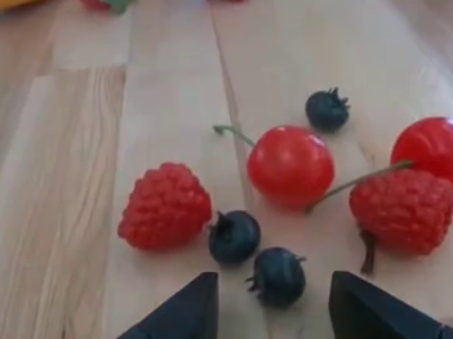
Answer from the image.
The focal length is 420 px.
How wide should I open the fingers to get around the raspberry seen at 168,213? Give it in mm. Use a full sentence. The real width of the raspberry seen at 168,213 is roughly 26 mm.
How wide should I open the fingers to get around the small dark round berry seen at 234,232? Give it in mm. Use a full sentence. The estimated width of the small dark round berry seen at 234,232 is 14 mm.
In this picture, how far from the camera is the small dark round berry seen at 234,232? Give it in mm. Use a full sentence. The small dark round berry seen at 234,232 has a depth from the camera of 117 mm.
